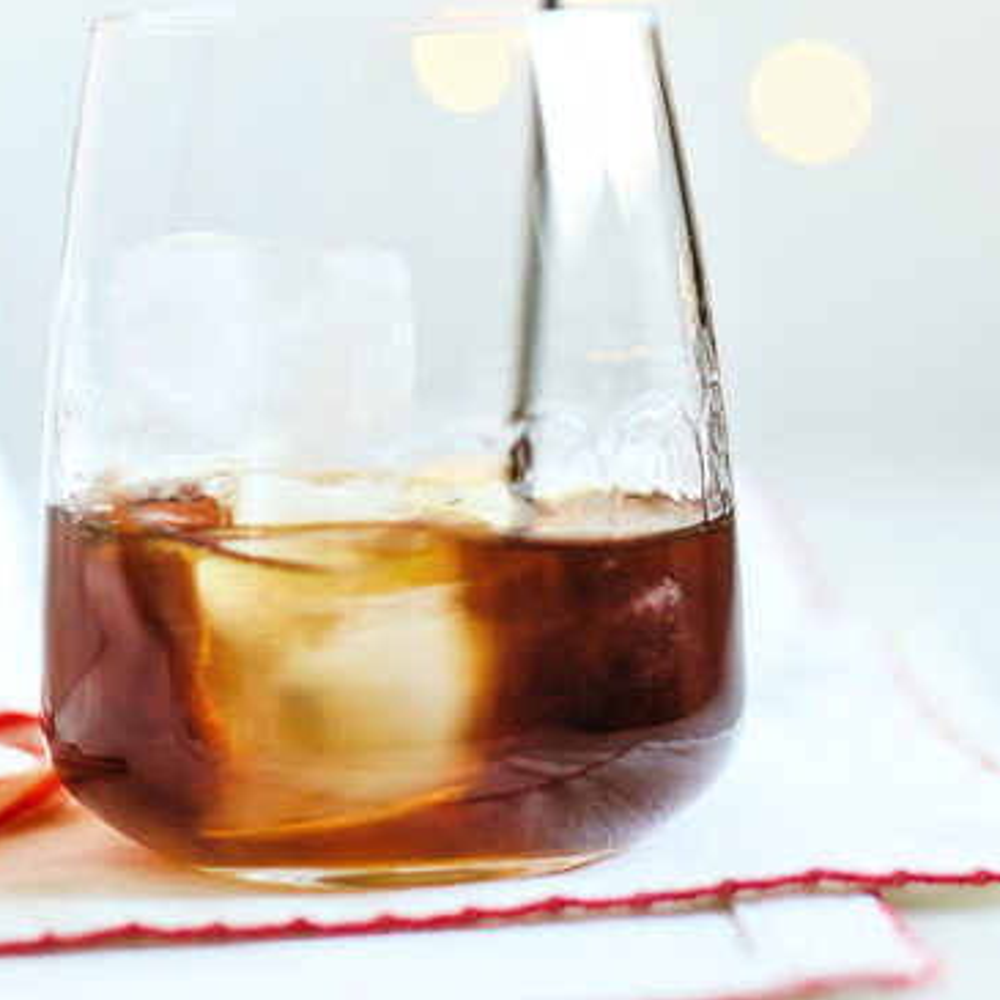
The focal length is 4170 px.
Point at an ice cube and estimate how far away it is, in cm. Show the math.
Location: (253, 357)
Edges: (100, 363), (412, 349)
Apparent size = sqrt((412 - 100)^2 + (363 - 349)^2) = 312 px
True size: about 3.8 cm
Depth = focal length * true size / apparent size = 4170 * 3.8 / 312 = 50.8 cm
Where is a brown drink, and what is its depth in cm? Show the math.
Location: (390, 683)
Edges: (45, 683), (738, 678)
Apparent size = sqrt((738 - 45)^2 + (683 - 678)^2) = 693 px
True size: about 8.3 cm
Depth = focal length * true size / apparent size = 4170 * 8.3 / 693 = 49.9 cm
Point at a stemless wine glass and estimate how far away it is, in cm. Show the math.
Location: (384, 445)
Edges: (371, 26), (401, 878)
Apparent size = sqrt((401 - 371)^2 + (878 - 26)^2) = 853 px
True size: about 10.3 cm
Depth = focal length * true size / apparent size = 4170 * 10.3 / 853 = 50.4 cm
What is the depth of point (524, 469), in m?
0.50
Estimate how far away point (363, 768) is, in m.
0.49
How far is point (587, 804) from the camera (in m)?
0.50
